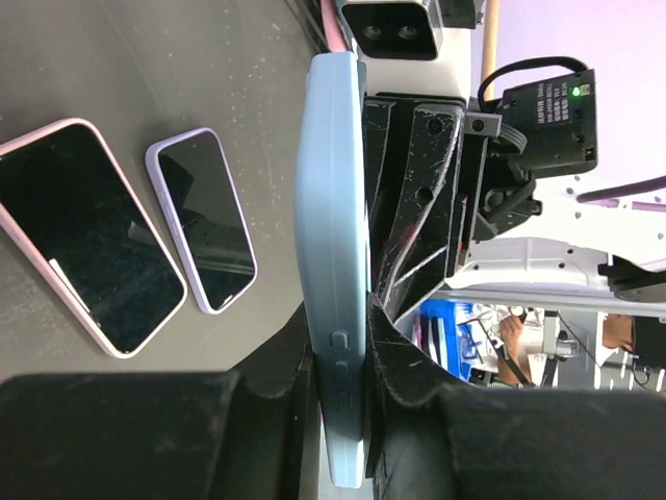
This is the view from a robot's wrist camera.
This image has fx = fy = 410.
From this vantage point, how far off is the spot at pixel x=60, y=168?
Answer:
23.5 centimetres
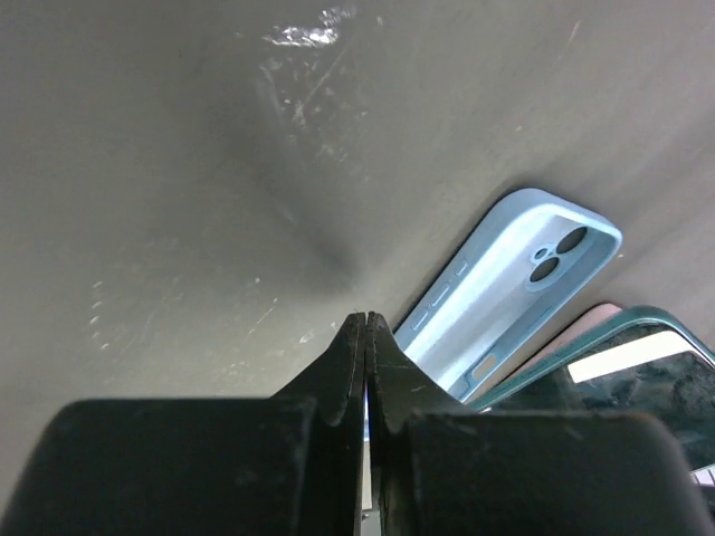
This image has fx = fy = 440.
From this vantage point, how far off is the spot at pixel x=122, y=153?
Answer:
9.2 centimetres
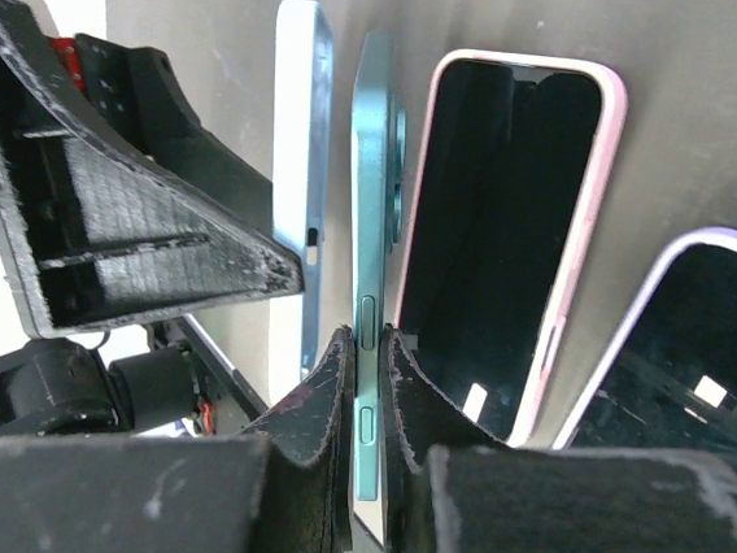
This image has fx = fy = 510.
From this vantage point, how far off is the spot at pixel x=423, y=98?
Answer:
21.8 centimetres
